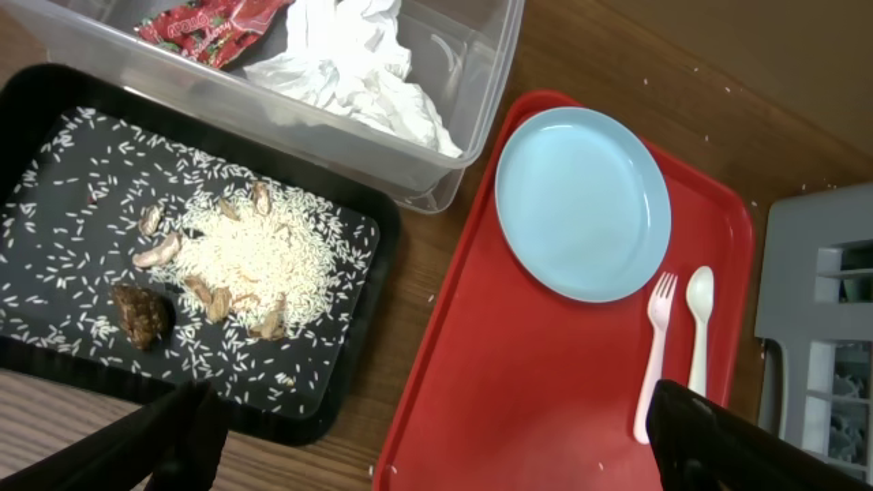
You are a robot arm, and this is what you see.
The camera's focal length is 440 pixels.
Relative to the end effector, the red serving tray at <513, 418> falls on the right.
Aligning the claw with the black tray at <49, 89> in the end effector's frame takes 26.9 centimeters to the left and 3.7 centimeters up.
Looking down the gripper's axis, the fingertips are behind the black tray at <49, 89> by 24.9 centimeters.
From the end effector fingertips to the red wrapper it is 37.6 centimeters.
Getting the TCP in line with the white napkin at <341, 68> takes 7.5 centimeters to the left and 4.5 centimeters up.
From where the picture was taken, the red serving tray at <513, 418> is about 37.1 centimeters away.
To point straight at the red serving tray at <513, 418>, the robot's hand shifts in its camera picture down.
Ignoring sideways offset, the white napkin is ahead of the fingertips along the gripper's pointing direction by 29.9 centimeters.
